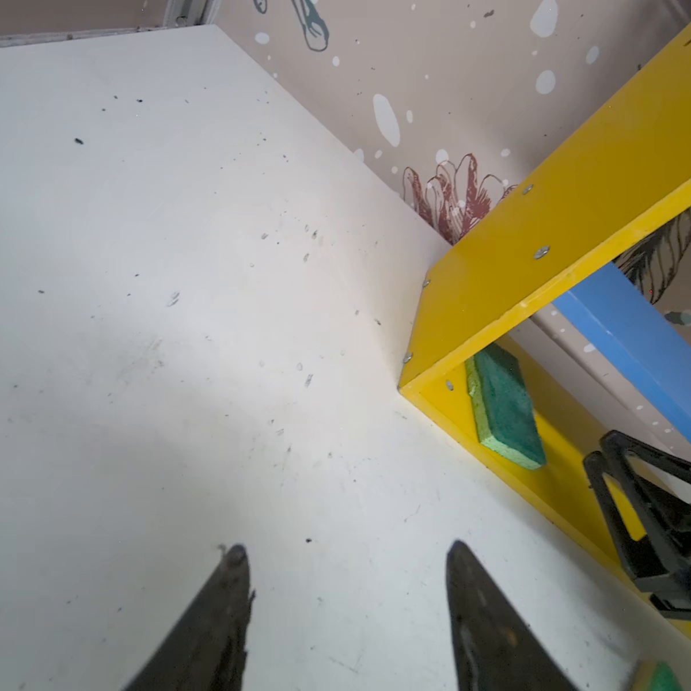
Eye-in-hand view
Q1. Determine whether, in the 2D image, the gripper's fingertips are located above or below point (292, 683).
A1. above

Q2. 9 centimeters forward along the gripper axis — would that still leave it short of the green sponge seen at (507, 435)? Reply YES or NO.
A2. YES

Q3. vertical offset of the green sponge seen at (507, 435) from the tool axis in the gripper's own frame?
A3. down 12.6 centimeters

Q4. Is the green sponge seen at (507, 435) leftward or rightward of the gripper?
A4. right

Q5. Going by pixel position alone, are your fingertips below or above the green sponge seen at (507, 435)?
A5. below

